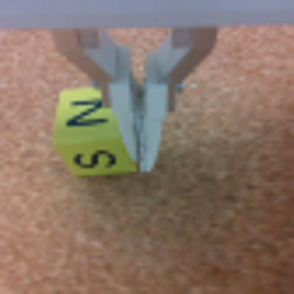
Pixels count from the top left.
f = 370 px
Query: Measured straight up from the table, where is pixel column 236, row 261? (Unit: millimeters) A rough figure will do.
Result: It's 0 mm up.
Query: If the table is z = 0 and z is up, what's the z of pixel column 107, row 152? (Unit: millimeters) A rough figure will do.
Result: It's 22 mm up.
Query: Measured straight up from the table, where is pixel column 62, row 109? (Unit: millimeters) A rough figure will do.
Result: Its height is 36 mm.
